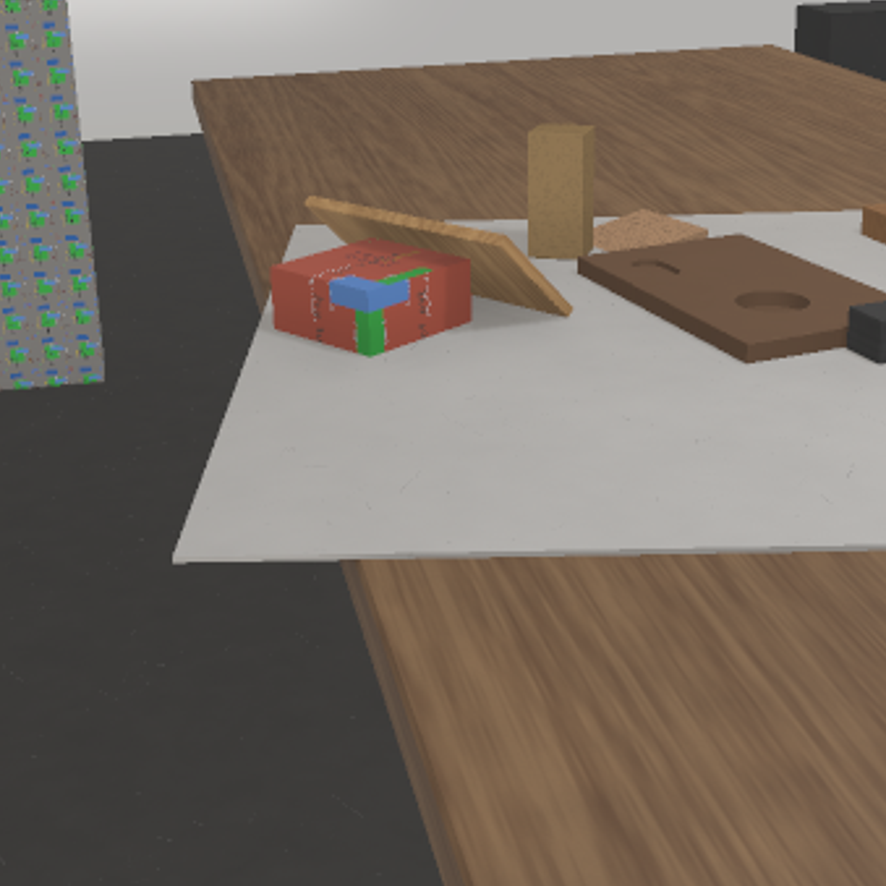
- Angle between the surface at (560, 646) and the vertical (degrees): 90
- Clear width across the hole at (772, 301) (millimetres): 41
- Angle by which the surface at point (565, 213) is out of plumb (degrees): 0
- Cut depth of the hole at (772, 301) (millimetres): 9
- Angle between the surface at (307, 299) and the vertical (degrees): 0
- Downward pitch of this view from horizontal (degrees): 22
